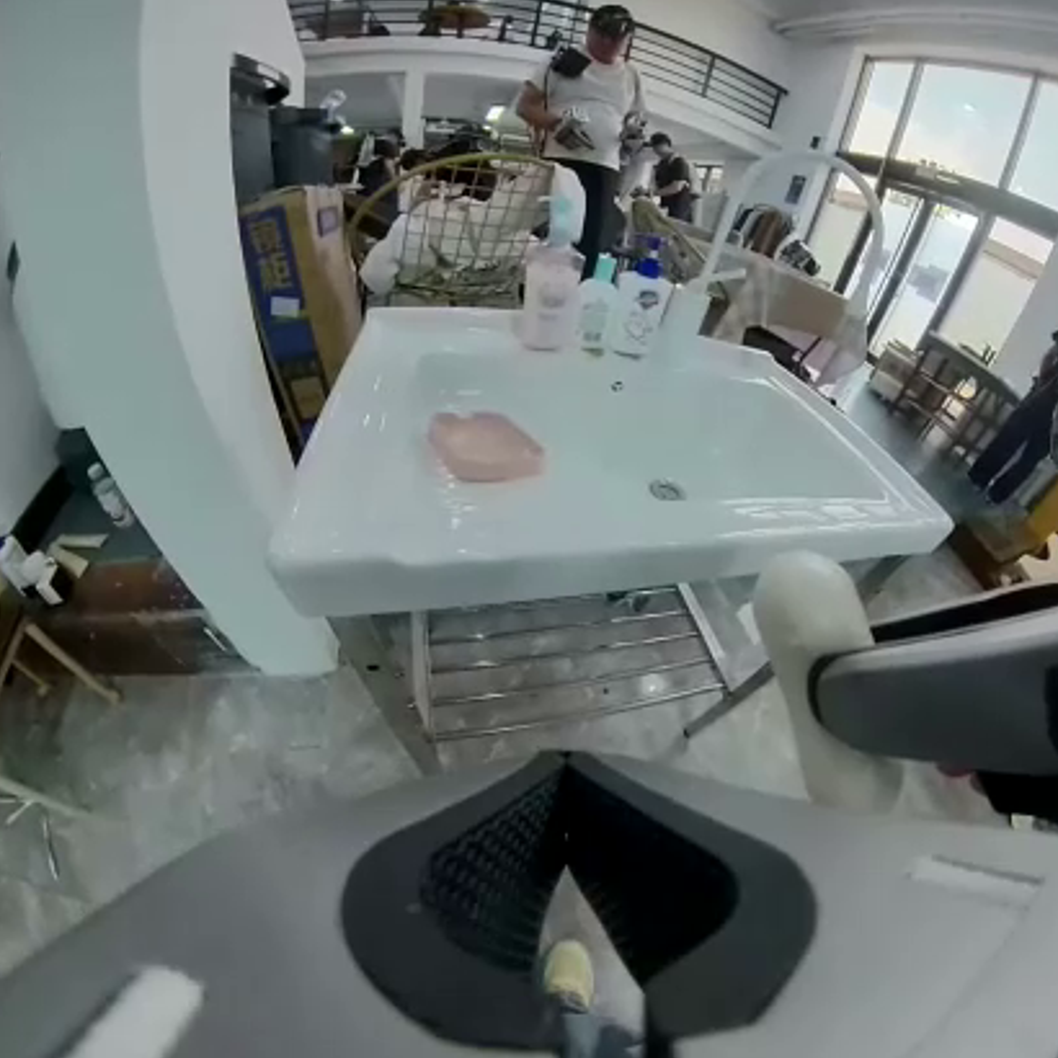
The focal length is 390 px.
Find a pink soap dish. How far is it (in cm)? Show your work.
Pixel: (483, 445)
Edges: (432, 447), (540, 447)
Apparent size = 540 − 432 = 108 px
Physical size ≈ 9.9 cm
Distance from the camera = focal length × physical size / apparent size = 390 × 9.9 / 108 = 35.8 cm
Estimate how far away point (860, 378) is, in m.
3.337
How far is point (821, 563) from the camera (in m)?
0.106
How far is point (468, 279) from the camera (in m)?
0.769
